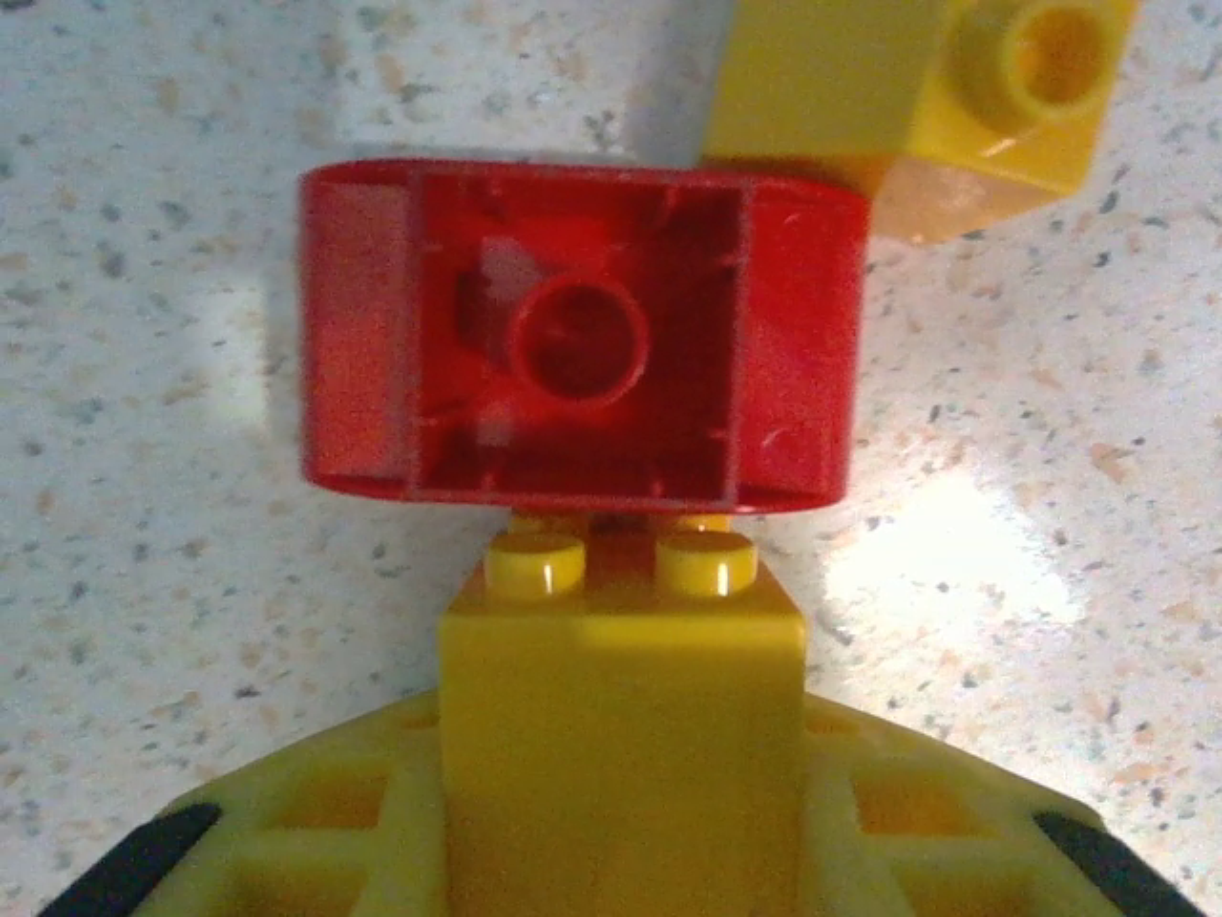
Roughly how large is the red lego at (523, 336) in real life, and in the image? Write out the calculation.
Real size: about 5.5 cm
Opposite edges: (306, 328), (856, 349)
Apparent size = sqrt((856 - 306)^2 + (349 - 328)^2) = 550 px
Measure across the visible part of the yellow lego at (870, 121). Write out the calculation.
Real size: about 3.5 cm
Opposite edges: (711, 121), (1100, 121)
Apparent size = 1100 - 711 = 389 px
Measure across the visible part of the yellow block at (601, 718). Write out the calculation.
Real size: about 3.1 cm
Opposite edges: (442, 718), (800, 718)
Apparent size = 800 - 442 = 358 px
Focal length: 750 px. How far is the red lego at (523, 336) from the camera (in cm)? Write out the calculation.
Depth = focal length * real size / apparent size = 750 * 5.5 / 550 = 7.5 cm
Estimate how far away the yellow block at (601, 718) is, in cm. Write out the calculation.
Depth = focal length * real size / apparent size = 750 * 3.1 / 358 = 6.5 cm
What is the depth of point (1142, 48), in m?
0.09
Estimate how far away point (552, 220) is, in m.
0.08
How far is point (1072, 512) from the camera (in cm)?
9.5
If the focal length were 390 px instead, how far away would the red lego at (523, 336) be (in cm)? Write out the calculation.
Depth = focal length * real size / apparent size = 390 * 5.5 / 550 = 3.9 cm
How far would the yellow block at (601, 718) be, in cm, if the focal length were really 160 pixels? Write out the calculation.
Depth = focal length * real size / apparent size = 160 * 3.1 / 358 = 1.4 cm
